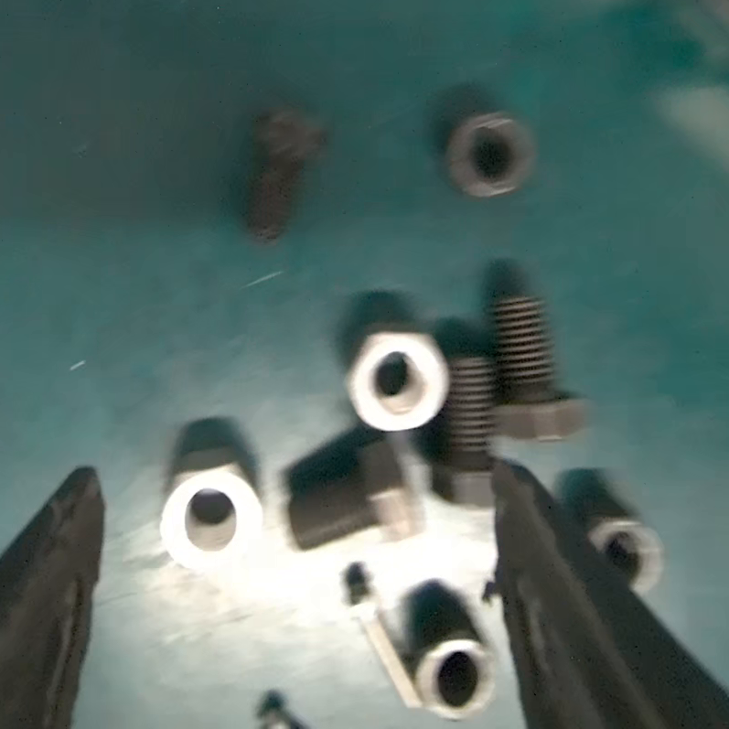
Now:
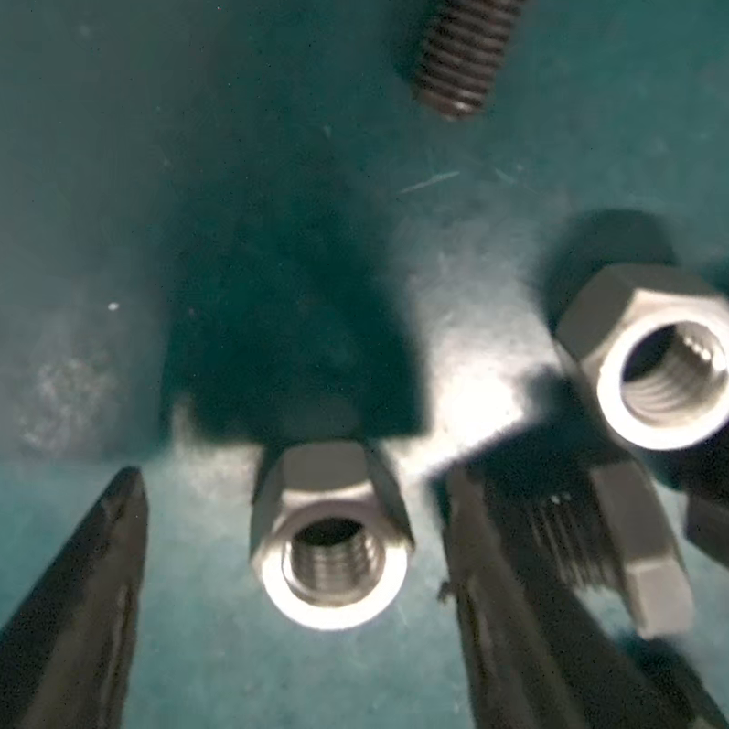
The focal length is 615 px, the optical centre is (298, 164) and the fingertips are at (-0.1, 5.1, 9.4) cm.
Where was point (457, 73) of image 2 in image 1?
[267, 216]
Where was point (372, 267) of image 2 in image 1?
[233, 333]
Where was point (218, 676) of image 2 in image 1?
[144, 614]
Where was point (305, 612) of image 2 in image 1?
[191, 561]
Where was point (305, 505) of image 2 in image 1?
[190, 481]
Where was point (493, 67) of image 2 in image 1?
[286, 210]
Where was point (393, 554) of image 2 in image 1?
[243, 514]
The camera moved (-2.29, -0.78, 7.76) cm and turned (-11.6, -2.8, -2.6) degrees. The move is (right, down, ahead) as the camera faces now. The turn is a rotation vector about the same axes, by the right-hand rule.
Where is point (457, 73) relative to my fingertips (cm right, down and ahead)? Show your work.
Match in image 1: (267, 216)
Lens distortion: small
Corrected for the turn = (267, 216) rotated by (11.6, 2.8, 2.6) degrees = (298, 90)
Parallax in x = 298 - 457 = -159 px
Pixels from centre = 298 - 298 = 0 px
Depth = (focal length * move right - pixels from centre * move ahead) / parallax = (615 * (-2.29) - 0 * 7.76) / (-159) = (-1408.35 - 0) / (-159) = -1408.35 / (-159) = 8.9 cm
Right of the camera = (x - centre x) * depth / focal length = (457 - 298) * 8.9 / 615 = 2.3 cm
Down from the camera = (y - centre y) * depth / focal length = (73 - 164) * 8.9 / 615 = -1.3 cm
Offset = (right, down, depth) - fingertips = (2.3, -1.3, 8.9) - (-0.1, 5.1, 9.4) = (2.4, -6.4, -0.5) cm
Is that point where the fingertips would close? no
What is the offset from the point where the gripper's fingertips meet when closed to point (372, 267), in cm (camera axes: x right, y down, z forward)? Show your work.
Match in image 1: (233, 333)
Lens distortion: small
Corrected for the turn = (233, 333) rotated by (11.6, 2.8, 2.6) degrees = (260, 202)
Parallax in x = 260 - 372 = -112 px
Pixels from centre = 260 - 298 = -38 px
Depth = (focal length * move right - pixels from centre * move ahead) / parallax = (615 * (-2.29) - (-38) * 7.76) / (-112) = (-1408.35 - (-294.88)) / (-112) = -1113.47 / (-112) = 9.9 cm
Right of the camera = (x - centre x) * depth / focal length = (372 - 298) * 9.9 / 615 = 1.2 cm
Down from the camera = (y - centre y) * depth / focal length = (267 - 164) * 9.9 / 615 = 1.7 cm
Offset = (right, down, depth) - fingertips = (1.2, 1.7, 9.9) - (-0.1, 5.1, 9.4) = (1.3, -3.4, 0.5) cm
Is that point where the fingertips would close? no
